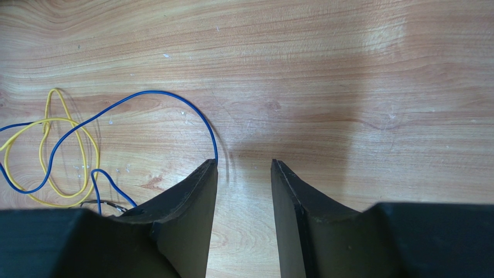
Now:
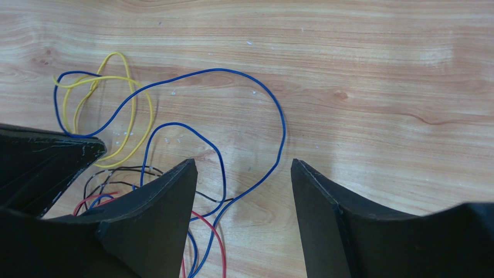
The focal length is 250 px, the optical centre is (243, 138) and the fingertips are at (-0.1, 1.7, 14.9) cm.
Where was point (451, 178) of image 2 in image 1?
[410, 193]
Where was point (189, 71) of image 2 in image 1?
[118, 98]
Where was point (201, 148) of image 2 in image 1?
[148, 176]
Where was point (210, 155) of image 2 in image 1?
[158, 183]
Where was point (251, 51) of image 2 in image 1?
[170, 66]
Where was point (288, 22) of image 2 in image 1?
[200, 22]
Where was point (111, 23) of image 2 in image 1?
[38, 54]
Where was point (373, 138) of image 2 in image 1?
[315, 152]
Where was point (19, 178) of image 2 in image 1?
out of view
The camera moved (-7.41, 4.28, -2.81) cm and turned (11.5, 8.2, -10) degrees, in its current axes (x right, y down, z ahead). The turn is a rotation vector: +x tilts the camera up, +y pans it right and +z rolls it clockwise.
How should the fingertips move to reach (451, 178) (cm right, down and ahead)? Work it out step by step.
Same point in image 1: (410, 193)
Lens distortion: small
Without the rotation = (410, 193) rotated by (-11.5, -8.2, 10) degrees = (357, 268)
Parallax in x = 357 - 451 = -94 px
Pixels from centre = 357 - 243 = 114 px
Depth = (focal length * move right - pixels from centre * move ahead) / parallax = (250 * (-7.41) - 114 * (-2.81)) / (-94) = (-1852.5 - (-320.34)) / (-94) = -1532.16 / (-94) = 16.3 cm
Right of the camera: about 13.7 cm
Down from the camera: about 2.7 cm
Offset = (right, down, depth) - fingertips = (13.7, 2.7, 16.3) - (-0.1, 1.7, 14.9) = (13.8, 1.0, 1.4) cm
Between the fingers? no
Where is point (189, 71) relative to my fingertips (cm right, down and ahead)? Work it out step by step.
Same point in image 1: (118, 98)
Lens distortion: small
Without the rotation = (118, 98) rotated by (-11.5, -8.2, 10) degrees = (78, 121)
Parallax in x = 78 - 189 = -111 px
Pixels from centre = 78 - 243 = -165 px
Depth = (focal length * move right - pixels from centre * move ahead) / parallax = (250 * (-7.41) - (-165) * (-2.81)) / (-111) = (-1852.5 - 463.65) / (-111) = -2316.15 / (-111) = 20.9 cm
Right of the camera = (x - centre x) * depth / focal length = (189 - 243) * 20.9 / 250 = -4.5 cm
Down from the camera = (y - centre y) * depth / focal length = (71 - 138) * 20.9 / 250 = -5.6 cm
Offset = (right, down, depth) - fingertips = (-4.5, -5.6, 20.9) - (-0.1, 1.7, 14.9) = (-4.4, -7.3, 6.0) cm
Between the fingers? no
